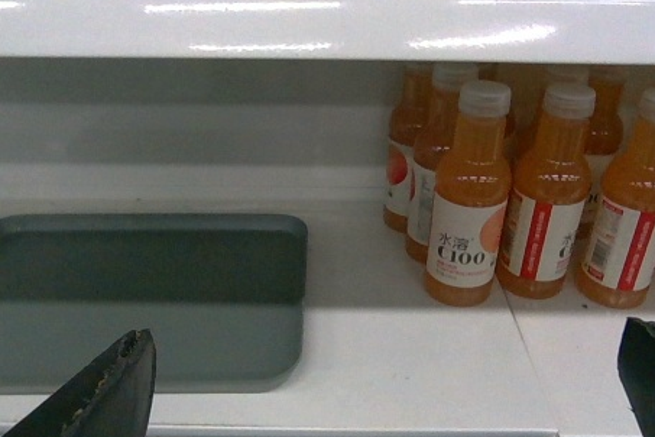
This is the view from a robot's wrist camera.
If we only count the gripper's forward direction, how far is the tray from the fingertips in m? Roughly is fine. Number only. 0.34
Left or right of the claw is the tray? left
